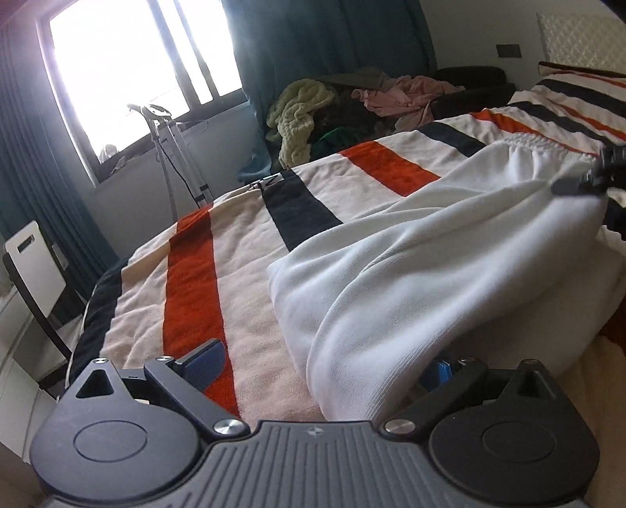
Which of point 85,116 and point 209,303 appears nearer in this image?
point 209,303

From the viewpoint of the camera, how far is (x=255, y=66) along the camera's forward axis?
1303 millimetres

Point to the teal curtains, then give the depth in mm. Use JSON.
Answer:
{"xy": [313, 43], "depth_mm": 1359}

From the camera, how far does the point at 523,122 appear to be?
57.1 centimetres

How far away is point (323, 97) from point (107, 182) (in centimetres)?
134.5

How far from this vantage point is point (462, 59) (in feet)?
4.783

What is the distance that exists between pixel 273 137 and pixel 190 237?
3.624ft

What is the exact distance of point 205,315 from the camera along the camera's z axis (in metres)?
0.361

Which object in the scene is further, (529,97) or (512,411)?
(529,97)

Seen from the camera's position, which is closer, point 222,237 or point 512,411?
point 512,411

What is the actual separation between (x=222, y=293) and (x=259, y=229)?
16.6cm

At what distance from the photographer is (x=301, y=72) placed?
56.01 inches

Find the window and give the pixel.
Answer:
(129, 74)

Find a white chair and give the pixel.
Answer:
(33,270)

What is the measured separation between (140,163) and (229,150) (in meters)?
0.555

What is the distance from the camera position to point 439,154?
54.0 cm

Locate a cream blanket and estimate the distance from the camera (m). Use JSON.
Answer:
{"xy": [250, 242], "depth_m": 0.488}

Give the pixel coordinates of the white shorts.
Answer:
[411,250]

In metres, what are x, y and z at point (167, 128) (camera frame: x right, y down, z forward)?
(-0.743, -0.727, 1.210)

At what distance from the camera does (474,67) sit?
1360 mm

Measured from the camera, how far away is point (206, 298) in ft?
1.286

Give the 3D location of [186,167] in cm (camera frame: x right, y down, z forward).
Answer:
(-71.7, -59.3, 145.5)
